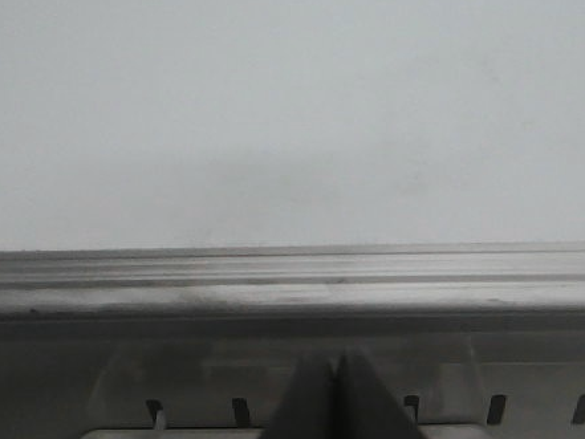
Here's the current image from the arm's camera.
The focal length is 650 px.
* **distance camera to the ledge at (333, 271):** 19 cm.
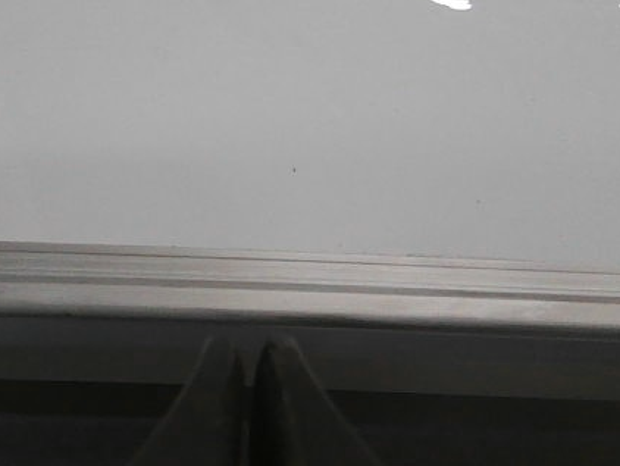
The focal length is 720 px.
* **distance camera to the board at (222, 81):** 20 cm.
